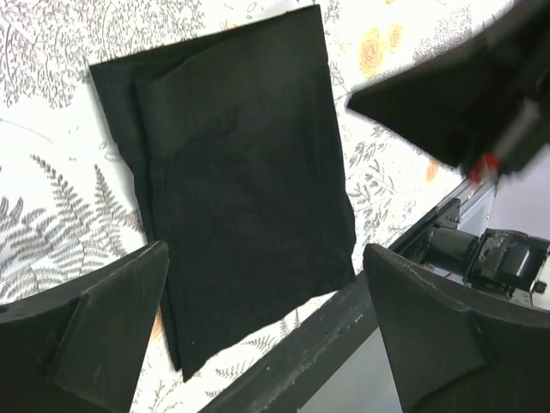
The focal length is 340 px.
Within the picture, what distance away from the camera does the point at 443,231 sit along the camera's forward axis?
19.11 inches

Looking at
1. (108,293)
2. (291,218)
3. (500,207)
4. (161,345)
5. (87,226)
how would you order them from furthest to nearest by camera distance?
1. (500,207)
2. (291,218)
3. (161,345)
4. (87,226)
5. (108,293)

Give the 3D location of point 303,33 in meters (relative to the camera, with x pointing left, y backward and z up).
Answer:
(-0.025, -0.240, 0.126)

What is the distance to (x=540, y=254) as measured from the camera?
385 mm

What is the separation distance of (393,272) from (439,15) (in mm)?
374

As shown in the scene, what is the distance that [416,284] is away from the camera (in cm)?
9.8

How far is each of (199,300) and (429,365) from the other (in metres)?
0.183

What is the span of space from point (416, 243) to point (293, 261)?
252 mm

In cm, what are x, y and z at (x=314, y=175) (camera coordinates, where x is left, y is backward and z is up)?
(-3.9, -28.9, 3.0)

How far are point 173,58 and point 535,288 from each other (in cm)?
43.5

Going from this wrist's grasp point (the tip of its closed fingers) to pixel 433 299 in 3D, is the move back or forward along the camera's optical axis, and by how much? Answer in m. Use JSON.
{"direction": "back", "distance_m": 0.061}

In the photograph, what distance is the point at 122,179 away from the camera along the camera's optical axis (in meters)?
0.189

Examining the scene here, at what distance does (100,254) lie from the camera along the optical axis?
0.191 meters

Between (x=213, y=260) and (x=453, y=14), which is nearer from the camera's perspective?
(x=213, y=260)

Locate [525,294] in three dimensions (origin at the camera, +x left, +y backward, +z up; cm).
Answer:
(-29.3, -37.9, -9.7)

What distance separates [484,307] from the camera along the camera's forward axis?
77 mm

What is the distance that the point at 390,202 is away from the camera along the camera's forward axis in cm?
40.4

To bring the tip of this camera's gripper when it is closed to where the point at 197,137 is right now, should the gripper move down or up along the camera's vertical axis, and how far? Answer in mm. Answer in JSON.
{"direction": "up", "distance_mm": 62}

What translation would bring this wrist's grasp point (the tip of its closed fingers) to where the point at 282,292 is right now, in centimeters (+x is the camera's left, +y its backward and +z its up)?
(-1.4, -15.8, -5.7)

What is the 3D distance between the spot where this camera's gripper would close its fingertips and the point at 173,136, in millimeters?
93

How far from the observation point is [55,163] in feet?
0.540

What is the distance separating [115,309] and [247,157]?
0.155 metres

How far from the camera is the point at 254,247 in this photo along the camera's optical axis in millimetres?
269

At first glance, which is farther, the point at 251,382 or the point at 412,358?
the point at 251,382

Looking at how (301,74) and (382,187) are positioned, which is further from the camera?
(382,187)

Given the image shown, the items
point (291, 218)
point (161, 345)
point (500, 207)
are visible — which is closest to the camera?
point (161, 345)

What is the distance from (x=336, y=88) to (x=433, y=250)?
12.29 inches
